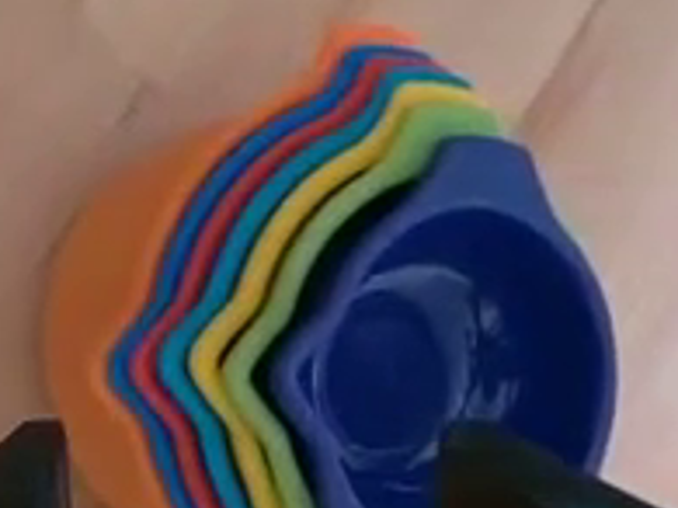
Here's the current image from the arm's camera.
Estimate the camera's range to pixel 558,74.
273mm
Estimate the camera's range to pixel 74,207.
204mm
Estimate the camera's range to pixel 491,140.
165mm
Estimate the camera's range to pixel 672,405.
294mm
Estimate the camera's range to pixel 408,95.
165mm
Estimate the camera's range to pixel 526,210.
167mm
